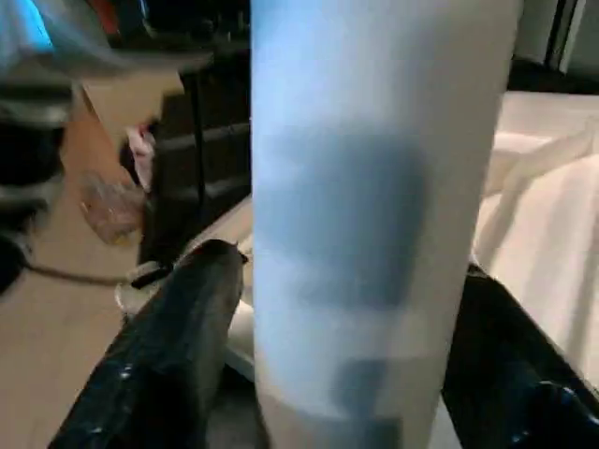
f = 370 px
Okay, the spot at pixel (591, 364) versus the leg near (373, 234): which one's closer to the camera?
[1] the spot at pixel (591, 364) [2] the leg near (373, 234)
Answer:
2
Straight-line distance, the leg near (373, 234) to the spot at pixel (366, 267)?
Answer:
0.6 centimetres.
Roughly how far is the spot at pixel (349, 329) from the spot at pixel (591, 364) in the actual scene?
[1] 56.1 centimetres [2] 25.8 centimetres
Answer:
2
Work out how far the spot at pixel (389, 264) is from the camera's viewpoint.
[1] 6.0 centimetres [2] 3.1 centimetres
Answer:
1
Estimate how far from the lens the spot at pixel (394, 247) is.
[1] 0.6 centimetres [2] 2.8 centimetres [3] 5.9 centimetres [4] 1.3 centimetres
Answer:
3
